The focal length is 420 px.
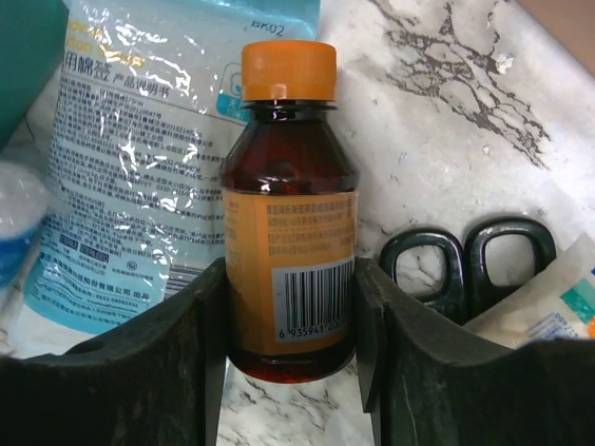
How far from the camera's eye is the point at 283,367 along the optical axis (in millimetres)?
120

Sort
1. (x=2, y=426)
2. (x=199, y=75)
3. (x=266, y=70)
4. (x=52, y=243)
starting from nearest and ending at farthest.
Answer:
1. (x=2, y=426)
2. (x=266, y=70)
3. (x=199, y=75)
4. (x=52, y=243)

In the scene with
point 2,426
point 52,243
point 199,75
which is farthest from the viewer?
point 52,243

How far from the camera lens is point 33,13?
12.7 cm

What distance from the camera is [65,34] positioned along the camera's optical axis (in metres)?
0.144

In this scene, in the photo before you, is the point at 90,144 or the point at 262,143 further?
the point at 90,144

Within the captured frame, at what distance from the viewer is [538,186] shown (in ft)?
0.465

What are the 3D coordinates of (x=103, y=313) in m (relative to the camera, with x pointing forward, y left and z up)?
(0.157, 0.072, -0.034)

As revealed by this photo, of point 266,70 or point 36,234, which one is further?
point 36,234

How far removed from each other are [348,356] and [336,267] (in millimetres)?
32

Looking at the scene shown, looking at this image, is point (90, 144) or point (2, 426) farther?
point (90, 144)

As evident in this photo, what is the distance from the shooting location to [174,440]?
8.1 centimetres

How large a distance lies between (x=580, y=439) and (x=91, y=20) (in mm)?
153

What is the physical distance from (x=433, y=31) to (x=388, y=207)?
0.062m

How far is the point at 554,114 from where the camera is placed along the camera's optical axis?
136 millimetres

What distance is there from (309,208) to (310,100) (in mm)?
30

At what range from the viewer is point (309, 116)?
0.116 m

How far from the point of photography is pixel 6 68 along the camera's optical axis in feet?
0.426

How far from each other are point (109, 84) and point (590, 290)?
16.1cm

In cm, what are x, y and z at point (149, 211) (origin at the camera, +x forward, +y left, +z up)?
(14.1, 5.0, 0.4)

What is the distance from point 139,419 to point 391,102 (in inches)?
4.73

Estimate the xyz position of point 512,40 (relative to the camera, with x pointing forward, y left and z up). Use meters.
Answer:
(0.132, -0.071, 0.060)

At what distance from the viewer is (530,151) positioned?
0.139 metres
